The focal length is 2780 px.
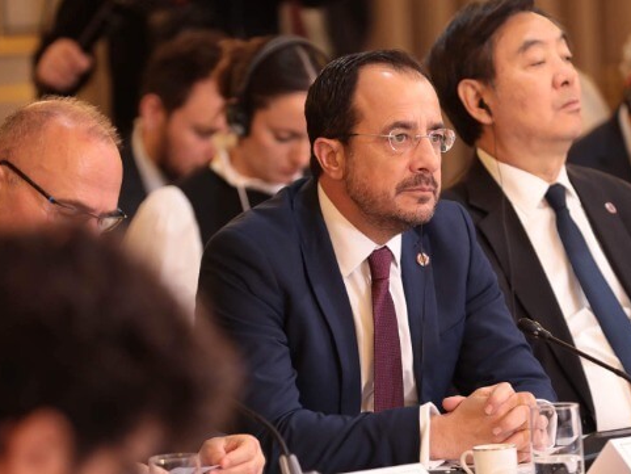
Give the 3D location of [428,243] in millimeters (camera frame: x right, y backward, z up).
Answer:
(209, -5166, -12)

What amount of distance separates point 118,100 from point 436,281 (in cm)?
455

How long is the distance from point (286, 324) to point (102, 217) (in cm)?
37

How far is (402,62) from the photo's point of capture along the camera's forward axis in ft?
16.6

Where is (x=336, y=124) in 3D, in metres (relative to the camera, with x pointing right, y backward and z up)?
(0.04, -5.07, 0.21)

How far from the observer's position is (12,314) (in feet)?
5.45

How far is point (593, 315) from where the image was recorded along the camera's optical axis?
18.8 feet

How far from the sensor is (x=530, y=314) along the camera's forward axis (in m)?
5.57

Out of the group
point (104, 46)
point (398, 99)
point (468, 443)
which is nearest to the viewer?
point (468, 443)

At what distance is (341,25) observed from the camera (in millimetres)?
9562

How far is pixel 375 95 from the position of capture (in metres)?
4.99

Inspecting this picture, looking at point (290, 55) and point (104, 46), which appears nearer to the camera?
point (290, 55)

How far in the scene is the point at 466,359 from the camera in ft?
16.9

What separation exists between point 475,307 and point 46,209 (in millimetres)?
872

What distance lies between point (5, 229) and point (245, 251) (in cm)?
298

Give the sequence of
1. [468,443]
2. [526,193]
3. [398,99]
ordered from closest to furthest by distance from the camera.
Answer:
[468,443]
[398,99]
[526,193]

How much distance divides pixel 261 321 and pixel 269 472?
1.01 ft

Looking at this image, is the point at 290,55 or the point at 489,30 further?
the point at 290,55

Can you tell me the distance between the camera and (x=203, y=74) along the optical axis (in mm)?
8013

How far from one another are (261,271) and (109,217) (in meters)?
0.29

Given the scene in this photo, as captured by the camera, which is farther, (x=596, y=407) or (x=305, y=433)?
(x=596, y=407)

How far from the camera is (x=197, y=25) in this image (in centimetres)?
940

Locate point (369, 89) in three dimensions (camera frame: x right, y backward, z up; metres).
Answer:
(0.10, -5.00, 0.26)
